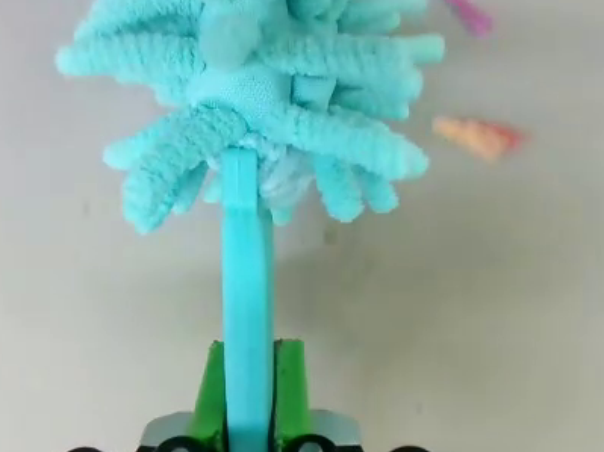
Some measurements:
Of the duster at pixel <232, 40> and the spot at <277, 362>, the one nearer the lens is the duster at pixel <232, 40>.
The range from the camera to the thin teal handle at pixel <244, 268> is 10.7 cm.
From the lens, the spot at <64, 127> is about 20.0 cm away.
